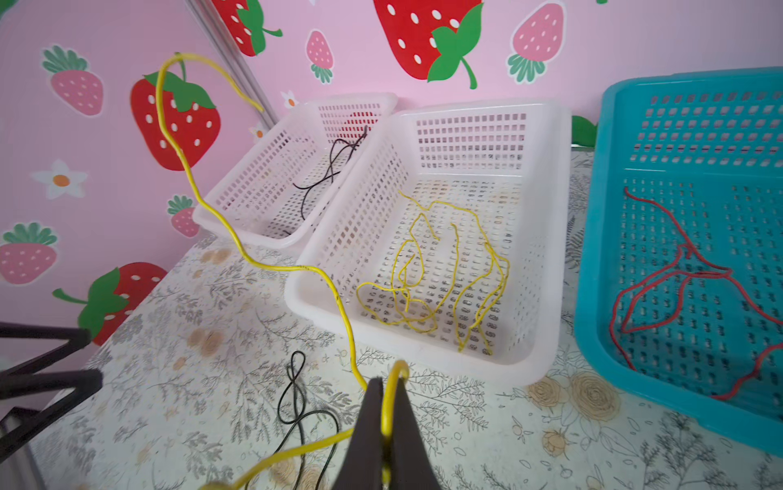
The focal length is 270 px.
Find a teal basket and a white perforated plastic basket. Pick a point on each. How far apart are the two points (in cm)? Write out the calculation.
Teal basket: at (689, 145), depth ≈ 33.3 cm
White perforated plastic basket: at (482, 157), depth ≈ 43.7 cm
Offset across the image ≈ 21.6 cm
Depth offset = 43.7 − 33.3 = 10.4 cm
Total distance = √(offset across the image² + depth offset²) = √(21.6² + 10.4²) = 24.0 cm
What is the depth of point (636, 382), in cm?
16.8
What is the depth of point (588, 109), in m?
0.416
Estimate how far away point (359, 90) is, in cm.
58.6
